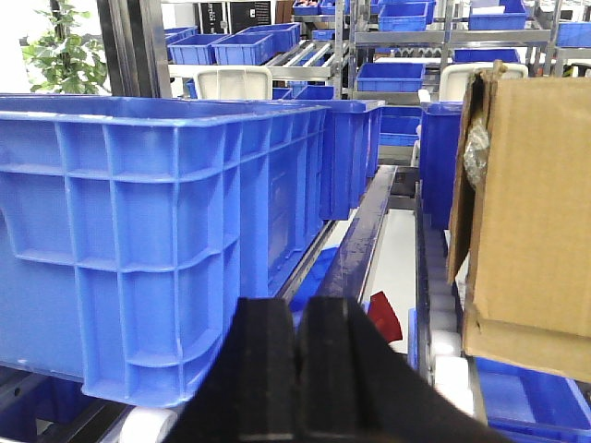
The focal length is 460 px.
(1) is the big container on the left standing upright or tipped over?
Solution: It's standing upright.
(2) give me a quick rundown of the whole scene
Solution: A large blue ribbed tote fills the left side, with a brown cardboard box on the right and metal rails between them. More blue bins sit on racks in the background, along with a few whitish ones. The dark gripper shows at the bottom centre, near a small red object.
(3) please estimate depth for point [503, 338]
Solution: 310 mm
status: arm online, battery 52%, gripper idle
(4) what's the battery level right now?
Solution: 52%
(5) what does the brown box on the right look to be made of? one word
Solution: Cardboard
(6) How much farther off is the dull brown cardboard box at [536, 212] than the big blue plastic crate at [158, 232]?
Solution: 45 mm
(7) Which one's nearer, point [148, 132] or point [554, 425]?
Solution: point [148, 132]
